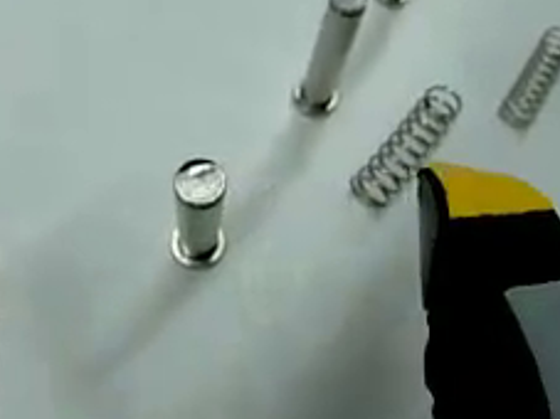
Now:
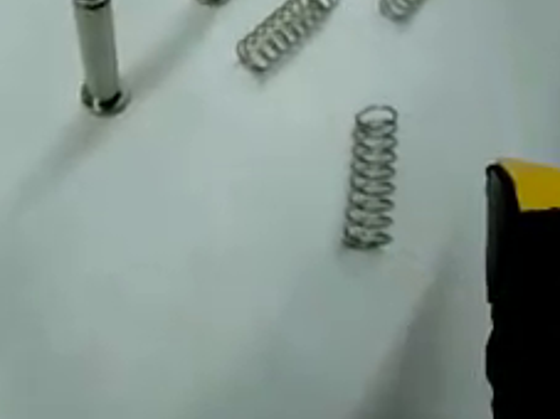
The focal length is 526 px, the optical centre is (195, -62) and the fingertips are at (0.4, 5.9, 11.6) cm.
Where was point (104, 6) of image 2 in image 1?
[212, 207]
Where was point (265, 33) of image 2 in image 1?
[383, 163]
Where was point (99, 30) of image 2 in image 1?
[202, 223]
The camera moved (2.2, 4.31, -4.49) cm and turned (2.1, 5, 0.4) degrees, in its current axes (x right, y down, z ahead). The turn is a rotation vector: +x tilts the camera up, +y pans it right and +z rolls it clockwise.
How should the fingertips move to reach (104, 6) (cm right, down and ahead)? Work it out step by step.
In image 1: (212, 207)
Lens distortion: too large to triangulate
Depth by eye ≈ 14.9 cm
Right of the camera = (x - centre x) · depth / focal length = (104 - 195) · 14.9 / 526 = -2.6 cm
Down from the camera = (y - centre y) · depth / focal length = (6 - (-62)) · 14.9 / 526 = 1.9 cm
From the fingertips = (right, down, depth) - fingertips = (-2.6, 1.9, 14.9) - (0.4, 5.9, 11.6) = (-3.0, -4.0, 3.3) cm
Between the fingers? no
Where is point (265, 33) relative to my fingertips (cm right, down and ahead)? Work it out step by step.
In image 1: (383, 163)
Lens distortion: too large to triangulate
Depth by eye ≈ 20.5 cm
Right of the camera = (x - centre x) · depth / focal length = (265 - 195) · 20.5 / 526 = 2.7 cm
Down from the camera = (y - centre y) · depth / focal length = (33 - (-62)) · 20.5 / 526 = 3.7 cm
From the fingertips = (right, down, depth) - fingertips = (2.7, 3.7, 20.5) - (0.4, 5.9, 11.6) = (2.3, -2.2, 8.9) cm
Between the fingers? no
